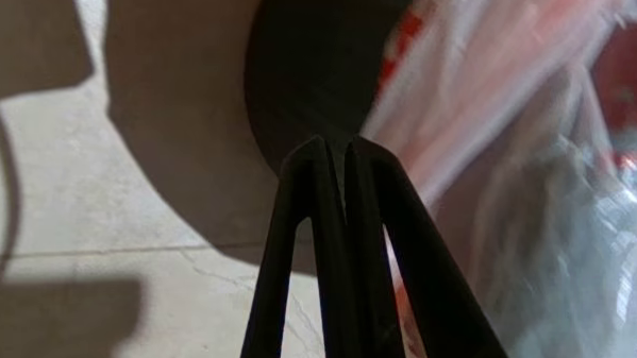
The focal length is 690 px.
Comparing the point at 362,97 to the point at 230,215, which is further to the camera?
the point at 230,215

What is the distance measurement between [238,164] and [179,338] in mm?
121

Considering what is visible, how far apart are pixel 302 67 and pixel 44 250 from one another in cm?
17.8

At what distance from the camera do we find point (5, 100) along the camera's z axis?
339 mm

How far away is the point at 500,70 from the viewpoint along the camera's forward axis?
13.8 centimetres

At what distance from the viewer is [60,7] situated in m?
0.335

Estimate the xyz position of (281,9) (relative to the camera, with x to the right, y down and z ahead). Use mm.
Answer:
(-21, -87, 355)

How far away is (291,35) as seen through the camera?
33.6cm

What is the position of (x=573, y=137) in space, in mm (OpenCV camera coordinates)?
(47, -8, 132)

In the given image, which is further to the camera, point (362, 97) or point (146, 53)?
point (146, 53)

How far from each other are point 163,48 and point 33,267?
0.142 metres

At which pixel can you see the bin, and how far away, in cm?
(330, 45), 30.3 cm

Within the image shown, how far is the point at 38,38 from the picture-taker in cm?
33.6

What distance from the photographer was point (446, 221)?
15.3 cm

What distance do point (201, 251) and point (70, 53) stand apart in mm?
140

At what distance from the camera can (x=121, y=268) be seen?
397 millimetres

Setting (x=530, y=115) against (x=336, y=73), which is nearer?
(x=530, y=115)

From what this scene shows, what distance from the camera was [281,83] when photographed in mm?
345
